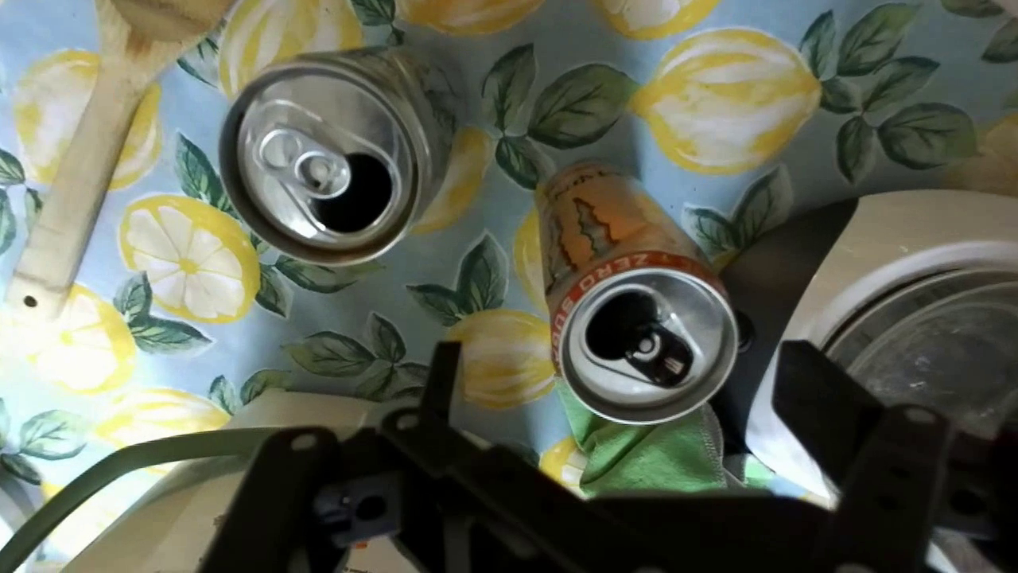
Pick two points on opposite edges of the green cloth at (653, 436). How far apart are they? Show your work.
True size ≈ 8.9 cm
Opposite edges: (574, 440), (721, 434)
Size in the image = √((721 − 574)² + (440 − 434)²) = 147 px
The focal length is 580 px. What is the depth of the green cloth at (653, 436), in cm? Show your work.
Depth = focal length × true size / size in the image = 580 × 8.9 / 147 = 35.1 cm
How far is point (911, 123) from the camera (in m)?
0.29
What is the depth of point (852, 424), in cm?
12.6
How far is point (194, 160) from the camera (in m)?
0.30
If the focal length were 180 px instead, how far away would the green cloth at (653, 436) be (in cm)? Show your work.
Depth = focal length × true size / size in the image = 180 × 8.9 / 147 = 10.9 cm
